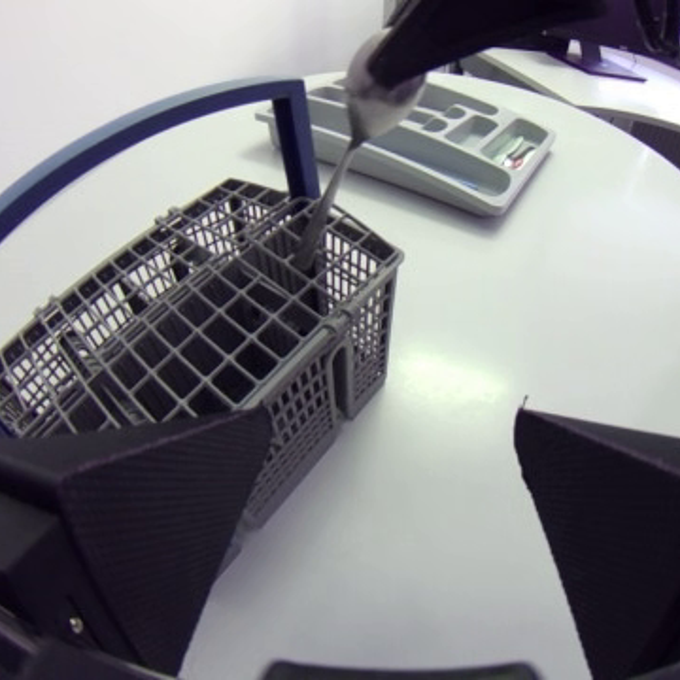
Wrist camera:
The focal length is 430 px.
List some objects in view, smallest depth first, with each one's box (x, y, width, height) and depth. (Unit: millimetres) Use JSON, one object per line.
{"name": "gray cutlery tray", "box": [308, 81, 247, 134], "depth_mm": 496}
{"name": "black computer monitor", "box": [548, 0, 104, 81], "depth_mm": 1021}

